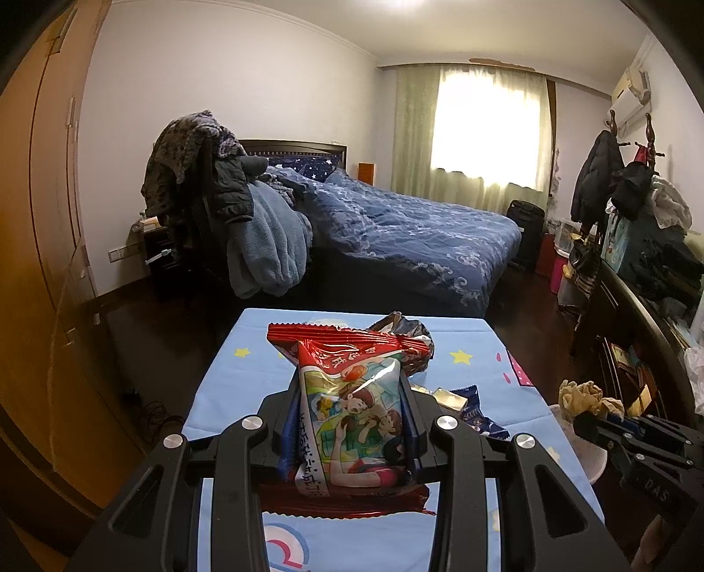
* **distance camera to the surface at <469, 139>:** 9 ft.
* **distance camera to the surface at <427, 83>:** 8 ft.
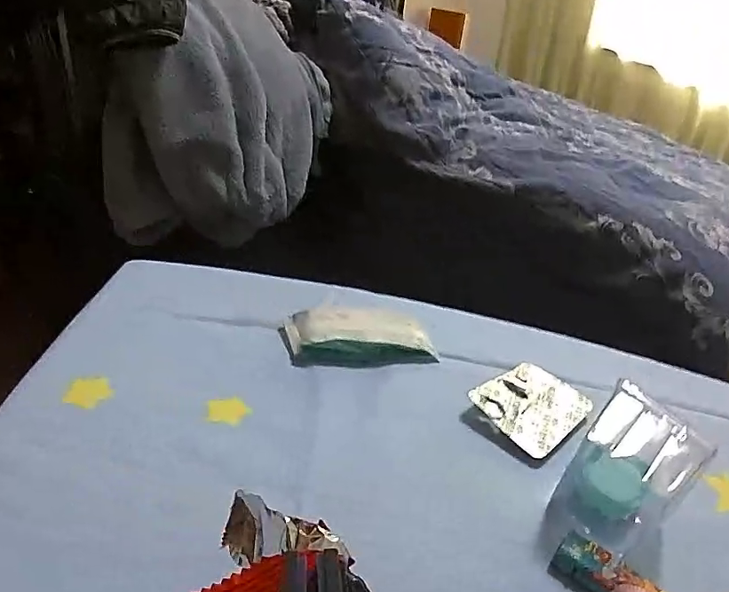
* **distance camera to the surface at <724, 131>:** 8 ft.
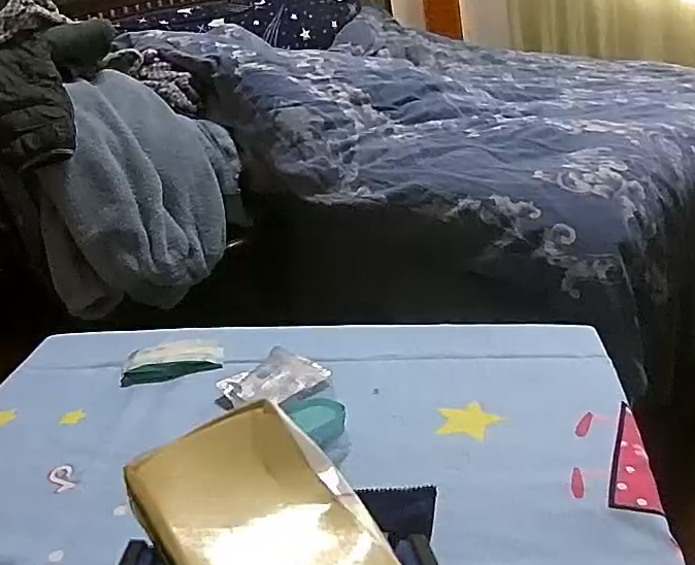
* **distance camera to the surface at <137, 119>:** 3 ft.
